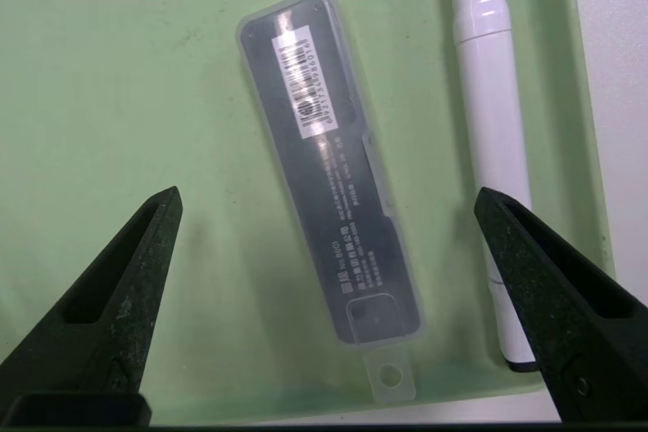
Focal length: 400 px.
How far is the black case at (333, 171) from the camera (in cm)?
13.5
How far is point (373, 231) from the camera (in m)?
0.136
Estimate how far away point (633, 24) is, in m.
0.120
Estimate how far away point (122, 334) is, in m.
0.077
